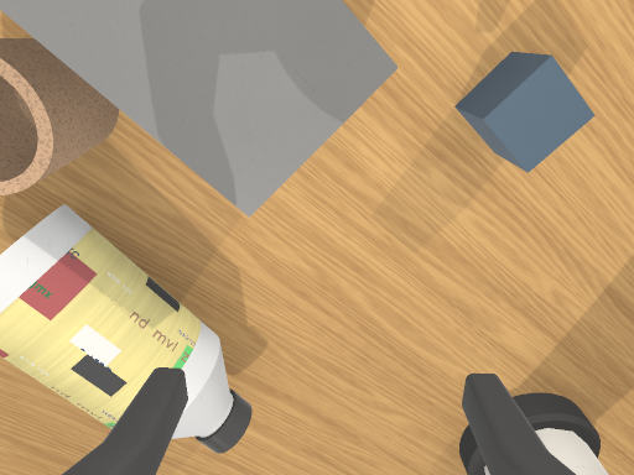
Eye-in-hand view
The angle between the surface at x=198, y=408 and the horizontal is 48°.
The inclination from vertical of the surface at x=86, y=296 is 37°.
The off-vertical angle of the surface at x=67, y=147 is 1°.
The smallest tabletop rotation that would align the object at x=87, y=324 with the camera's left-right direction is 52°.
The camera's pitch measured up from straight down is 26°.
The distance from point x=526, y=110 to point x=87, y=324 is 19.4 centimeters.
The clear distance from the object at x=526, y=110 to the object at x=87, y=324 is 15.9 centimeters.
